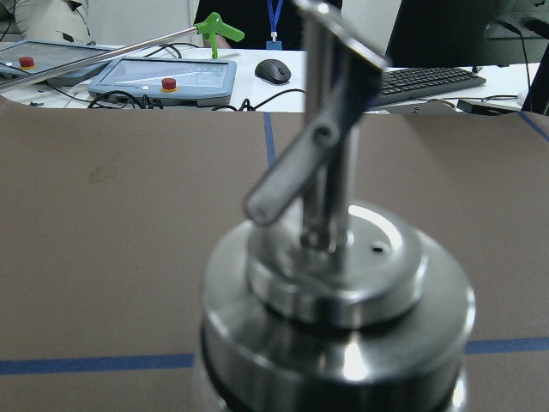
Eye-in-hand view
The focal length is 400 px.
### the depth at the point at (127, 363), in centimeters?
About 25.8 centimeters

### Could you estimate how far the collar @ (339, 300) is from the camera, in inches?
About 5.1 inches

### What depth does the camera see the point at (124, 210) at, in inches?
About 15.1 inches

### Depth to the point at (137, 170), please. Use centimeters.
About 44.3 centimeters

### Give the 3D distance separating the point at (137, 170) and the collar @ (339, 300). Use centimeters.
About 36.6 centimeters

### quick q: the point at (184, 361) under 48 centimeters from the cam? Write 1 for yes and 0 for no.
1

